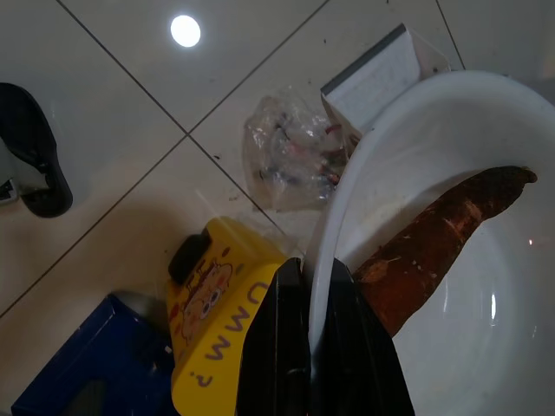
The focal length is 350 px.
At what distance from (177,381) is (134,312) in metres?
0.27

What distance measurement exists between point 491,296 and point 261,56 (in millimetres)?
561

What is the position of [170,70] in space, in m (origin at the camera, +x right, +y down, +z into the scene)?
(-0.176, -0.216, 0.577)

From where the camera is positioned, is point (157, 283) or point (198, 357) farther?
point (157, 283)

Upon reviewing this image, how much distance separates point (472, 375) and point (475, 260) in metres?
0.05

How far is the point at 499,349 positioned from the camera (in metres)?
0.15

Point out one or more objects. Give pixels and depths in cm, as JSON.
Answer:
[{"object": "yellow carton", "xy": [218, 321], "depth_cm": 38.6}, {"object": "white bowl", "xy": [451, 121], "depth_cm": 12.5}, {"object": "brown root", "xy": [434, 243], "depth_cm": 12.2}]

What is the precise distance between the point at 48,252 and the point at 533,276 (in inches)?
24.58

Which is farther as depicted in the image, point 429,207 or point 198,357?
point 198,357

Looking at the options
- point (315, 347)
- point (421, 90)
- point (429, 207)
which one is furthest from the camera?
point (429, 207)

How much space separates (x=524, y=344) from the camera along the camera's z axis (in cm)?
15.3

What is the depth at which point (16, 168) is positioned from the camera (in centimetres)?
50.1

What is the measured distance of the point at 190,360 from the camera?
1.259ft

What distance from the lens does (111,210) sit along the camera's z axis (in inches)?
22.95

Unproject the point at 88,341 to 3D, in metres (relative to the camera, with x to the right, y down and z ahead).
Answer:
(-0.321, 0.236, 0.593)

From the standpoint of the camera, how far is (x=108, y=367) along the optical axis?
613 mm

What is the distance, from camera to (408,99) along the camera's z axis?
98 mm

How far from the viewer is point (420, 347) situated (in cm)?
14.8
